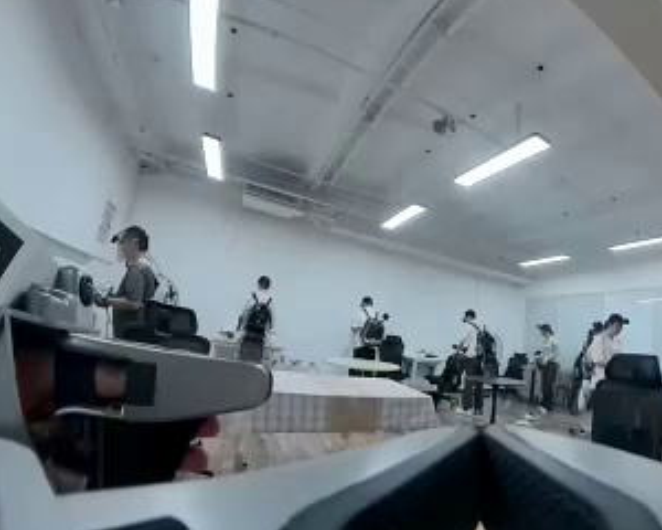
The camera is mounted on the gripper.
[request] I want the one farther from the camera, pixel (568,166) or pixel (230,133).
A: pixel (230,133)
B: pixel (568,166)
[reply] A
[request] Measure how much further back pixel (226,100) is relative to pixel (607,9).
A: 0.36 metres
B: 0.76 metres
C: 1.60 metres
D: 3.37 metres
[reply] D
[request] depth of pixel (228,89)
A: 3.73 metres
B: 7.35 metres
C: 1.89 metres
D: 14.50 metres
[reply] A
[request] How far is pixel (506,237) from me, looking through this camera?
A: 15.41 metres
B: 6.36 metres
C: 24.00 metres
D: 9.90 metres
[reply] B
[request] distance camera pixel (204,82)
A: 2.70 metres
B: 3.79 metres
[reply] A
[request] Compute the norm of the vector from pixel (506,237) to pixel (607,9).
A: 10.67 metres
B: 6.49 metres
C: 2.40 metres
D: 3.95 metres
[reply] B
